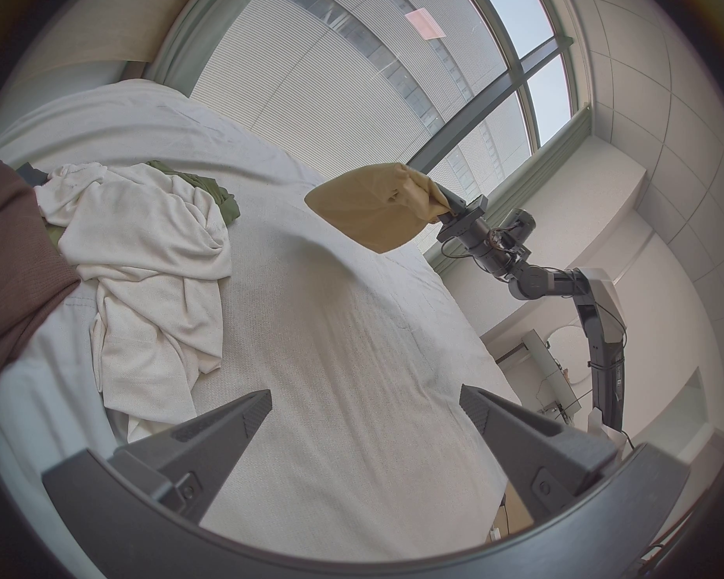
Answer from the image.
Guess how far the point at [237, 387] is from the lens. In mm, please. No need to be exact. Reply in plain English. The point at [237, 387] sits about 152 mm away.
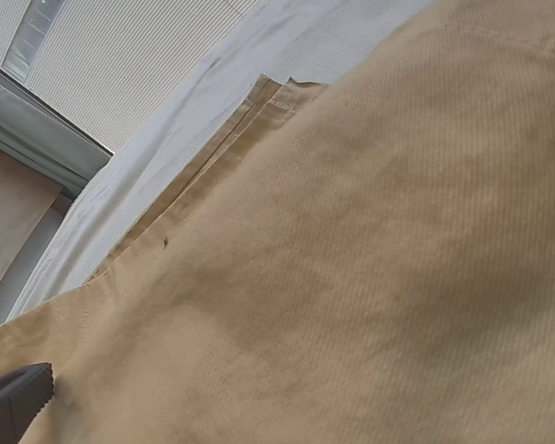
Guess how far the point at [71, 260] is from the lens. In mm, please. No need to be exact. Reply in plain English. The point at [71, 260] sits about 418 mm away.
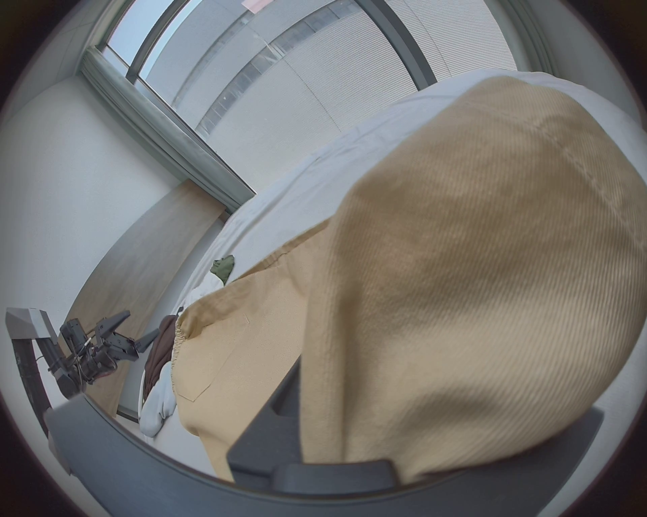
Guess how far the point at [410, 114] is from the lens. In mm, please. No need to be exact. Reply in plain English. The point at [410, 114] sits about 379 mm away.
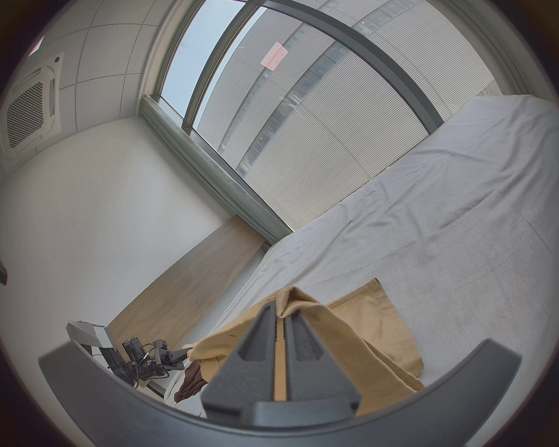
Guess how far the point at [253, 132] is from the lens. In mm, please. No need to be exact. Reply in plain English. The point at [253, 132] sits about 1149 mm away.
